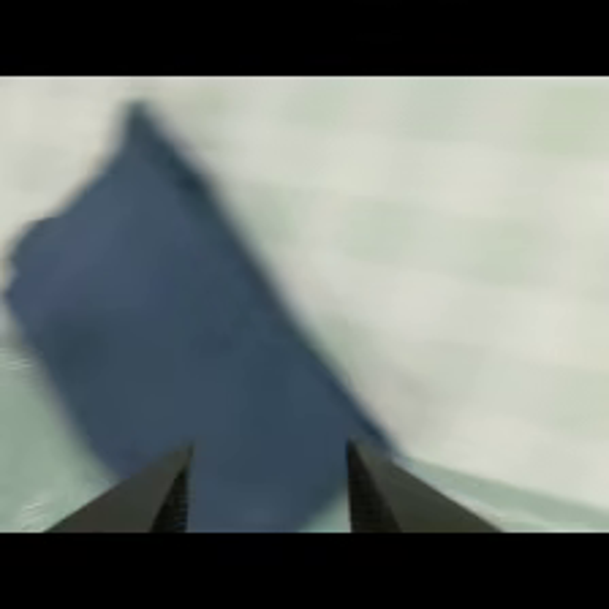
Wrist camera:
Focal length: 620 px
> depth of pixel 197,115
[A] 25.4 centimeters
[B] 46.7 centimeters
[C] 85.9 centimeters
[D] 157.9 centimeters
B
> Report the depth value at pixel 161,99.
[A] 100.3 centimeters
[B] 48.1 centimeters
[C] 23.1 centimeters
B
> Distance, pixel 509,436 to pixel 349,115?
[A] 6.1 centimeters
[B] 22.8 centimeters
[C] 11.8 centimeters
B
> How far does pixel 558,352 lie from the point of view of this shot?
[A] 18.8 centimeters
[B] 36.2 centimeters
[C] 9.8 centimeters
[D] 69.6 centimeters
B
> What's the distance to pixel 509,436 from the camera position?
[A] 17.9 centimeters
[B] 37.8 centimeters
B
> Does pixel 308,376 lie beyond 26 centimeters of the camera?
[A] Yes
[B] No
A
